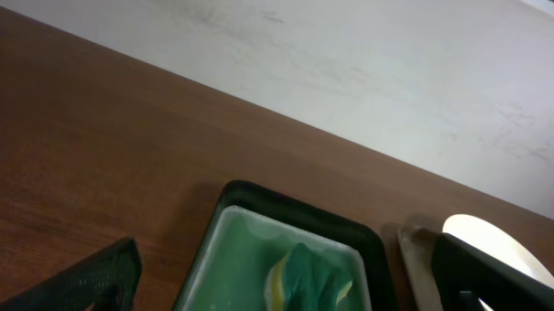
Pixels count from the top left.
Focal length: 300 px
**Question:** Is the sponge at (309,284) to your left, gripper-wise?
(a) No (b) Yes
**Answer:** a

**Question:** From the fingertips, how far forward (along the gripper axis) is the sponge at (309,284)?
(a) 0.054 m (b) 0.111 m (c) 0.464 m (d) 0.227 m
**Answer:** b

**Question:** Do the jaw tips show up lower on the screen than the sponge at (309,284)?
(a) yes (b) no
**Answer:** b

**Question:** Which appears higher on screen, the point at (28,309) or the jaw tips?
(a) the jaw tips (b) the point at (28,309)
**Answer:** a

